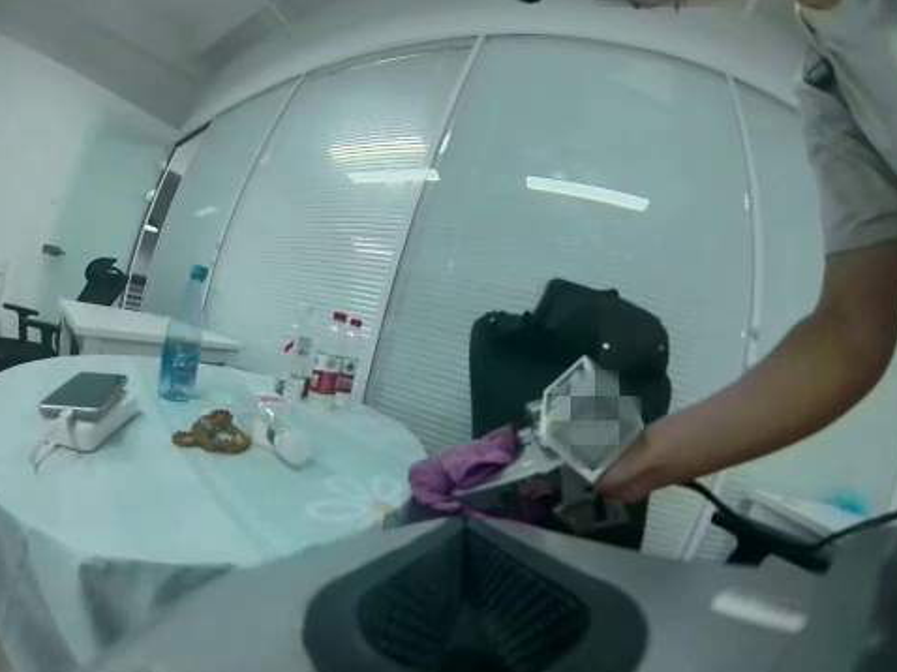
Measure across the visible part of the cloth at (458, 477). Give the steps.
True span ≈ 12.1 cm
Edge pixels: (417, 499), (517, 448)
Span in pixels = √((517 - 417)² + (499 - 448)²) = 112 px
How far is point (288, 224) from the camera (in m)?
1.044
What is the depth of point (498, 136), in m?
0.802
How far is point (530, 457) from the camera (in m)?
0.262
